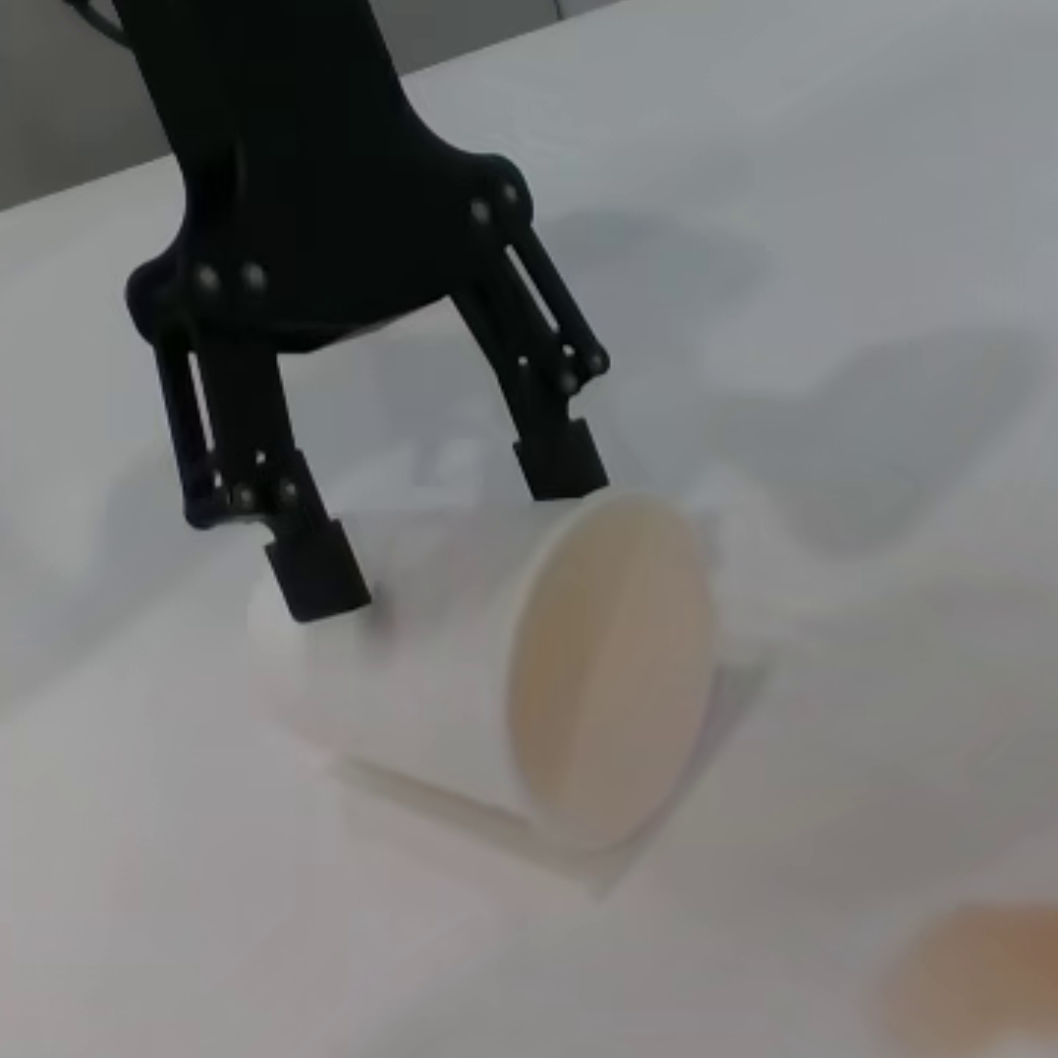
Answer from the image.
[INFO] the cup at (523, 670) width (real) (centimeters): 6.0
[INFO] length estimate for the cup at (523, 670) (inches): 3.8
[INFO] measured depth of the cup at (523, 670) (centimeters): 33.6
